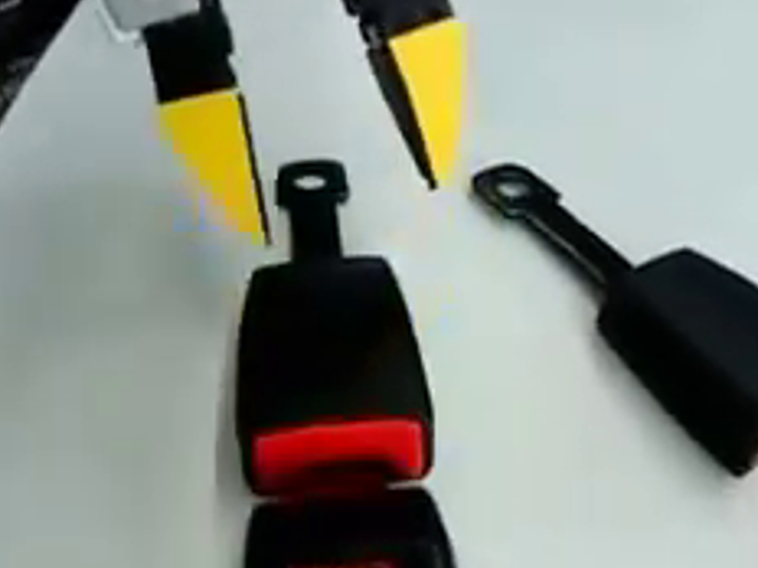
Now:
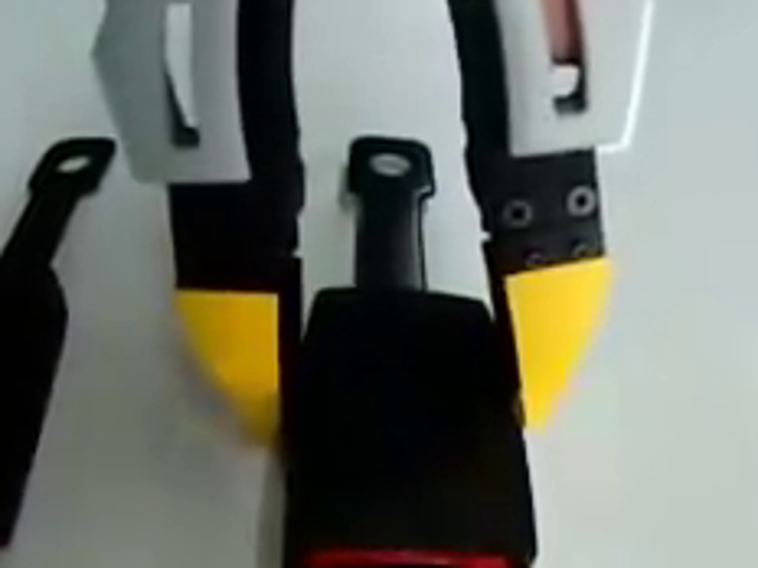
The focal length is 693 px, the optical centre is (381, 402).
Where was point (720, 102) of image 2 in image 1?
out of view
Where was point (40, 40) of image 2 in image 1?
hidden
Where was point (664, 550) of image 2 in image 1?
out of view
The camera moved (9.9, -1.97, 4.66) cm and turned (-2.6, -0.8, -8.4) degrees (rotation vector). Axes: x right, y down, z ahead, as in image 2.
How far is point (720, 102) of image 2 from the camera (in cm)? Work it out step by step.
Match in image 1: out of view, so can't triangulate
Depth by eye ≈ 28.9 cm
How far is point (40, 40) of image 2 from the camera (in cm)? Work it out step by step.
Match in image 1: hidden, so can't triangulate
Depth by eye ≈ 27.8 cm
